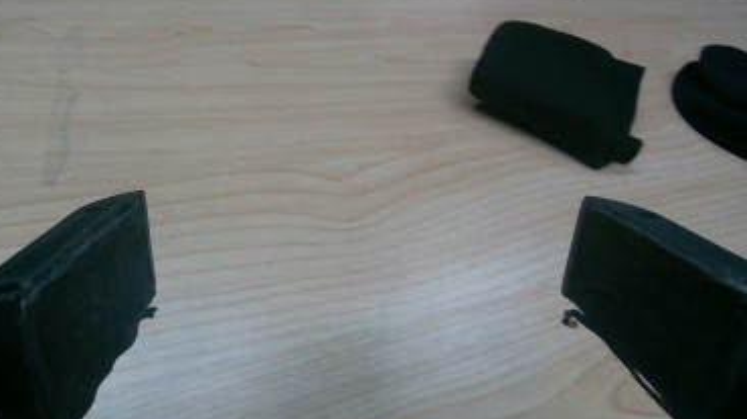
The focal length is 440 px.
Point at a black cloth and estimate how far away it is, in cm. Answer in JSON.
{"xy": [551, 84], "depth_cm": 23.6}
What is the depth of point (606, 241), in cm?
8.1
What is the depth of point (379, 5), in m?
0.36
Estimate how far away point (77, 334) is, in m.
0.07
